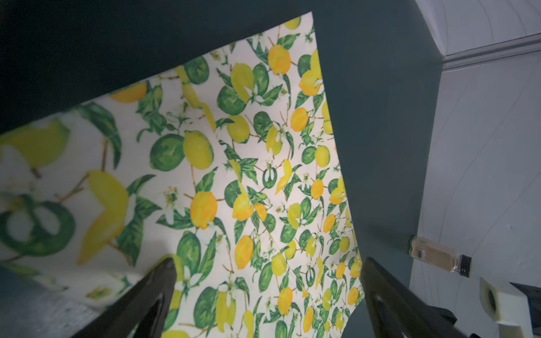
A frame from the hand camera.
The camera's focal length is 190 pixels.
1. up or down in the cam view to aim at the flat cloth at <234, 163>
up
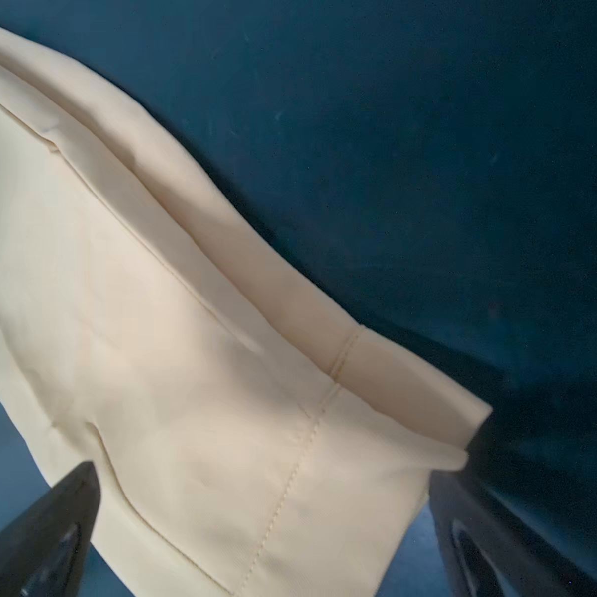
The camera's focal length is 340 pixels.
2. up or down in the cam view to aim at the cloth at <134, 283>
up
